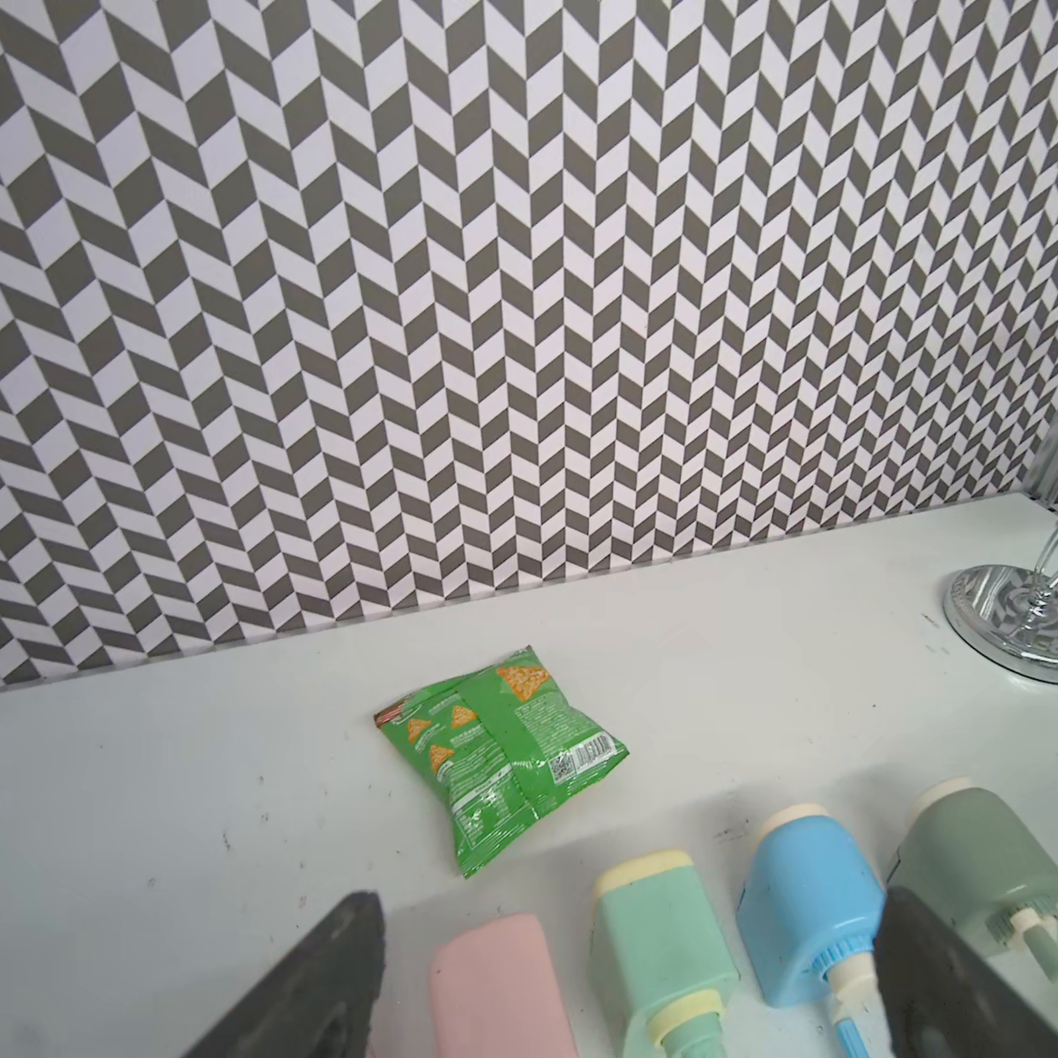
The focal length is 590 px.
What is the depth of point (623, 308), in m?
0.499
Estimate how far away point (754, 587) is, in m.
0.618
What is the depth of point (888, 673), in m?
0.530
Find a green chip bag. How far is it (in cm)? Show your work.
Pixel: (491, 733)
Endpoints: (464, 675), (546, 813)
Size in pixels = sqrt((546 - 464)^2 + (813 - 675)^2) = 161 px
Physical size: about 11.1 cm
Distance from the camera = focal length * physical size / size in pixels = 590 * 11.1 / 161 = 40.7 cm
